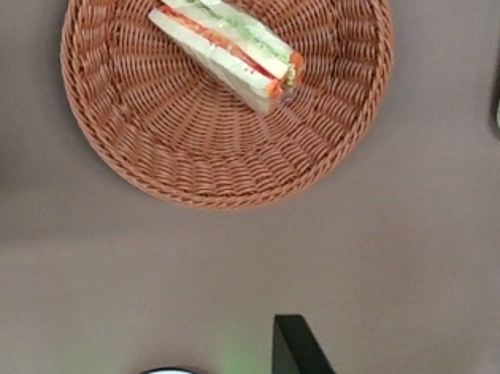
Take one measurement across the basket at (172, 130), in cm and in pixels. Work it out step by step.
Physical size: about 29.1 cm
Edges: (62, 46), (391, 46)
Size in pixels = 391 - 62 = 329 px
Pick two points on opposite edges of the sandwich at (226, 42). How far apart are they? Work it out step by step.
Physical size: about 5.4 cm
Edges: (206, 67), (249, 16)
Size in pixels = sqrt((249 - 206)^2 + (67 - 16)^2) = 67 px
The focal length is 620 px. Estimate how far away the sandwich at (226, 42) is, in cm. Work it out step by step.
Depth = focal length * physical size / size in pixels = 620 * 5.4 / 67 = 50.0 cm
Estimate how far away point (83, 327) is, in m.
0.699
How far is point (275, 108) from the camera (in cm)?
60.1
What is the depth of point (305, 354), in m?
0.127
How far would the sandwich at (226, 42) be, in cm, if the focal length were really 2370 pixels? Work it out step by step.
Depth = focal length * physical size / size in pixels = 2370 * 5.4 / 67 = 191.0 cm
